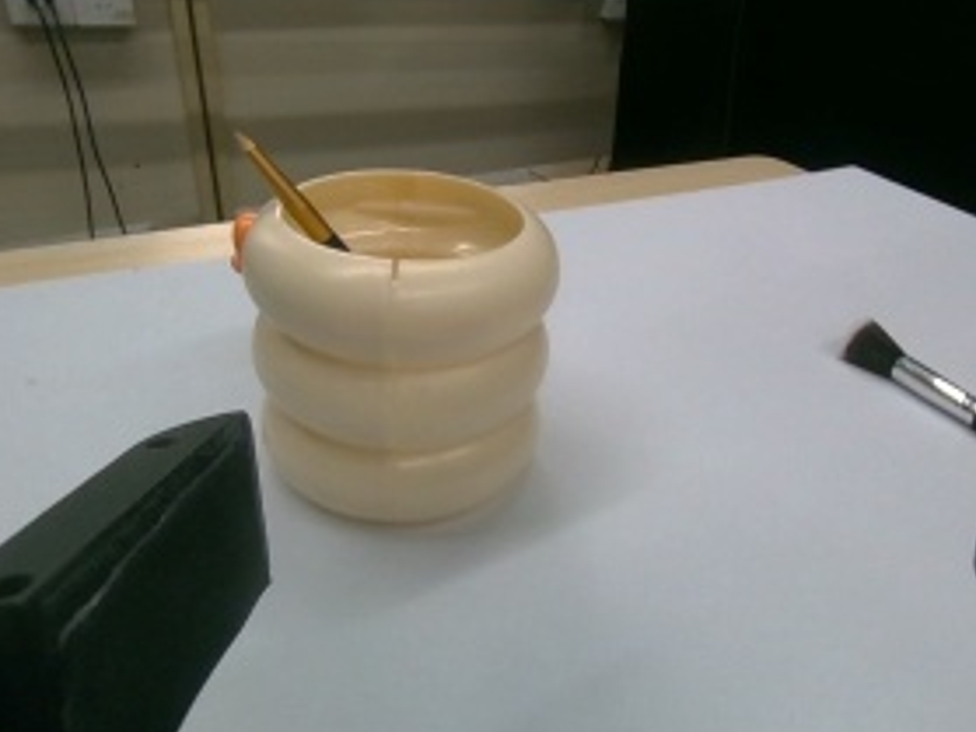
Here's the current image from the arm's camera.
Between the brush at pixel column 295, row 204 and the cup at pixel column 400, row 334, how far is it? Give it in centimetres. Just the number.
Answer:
6.0
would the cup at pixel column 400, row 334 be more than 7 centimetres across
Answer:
Yes
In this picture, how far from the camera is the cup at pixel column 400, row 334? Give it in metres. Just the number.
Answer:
0.217
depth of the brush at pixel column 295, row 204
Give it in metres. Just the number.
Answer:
0.238
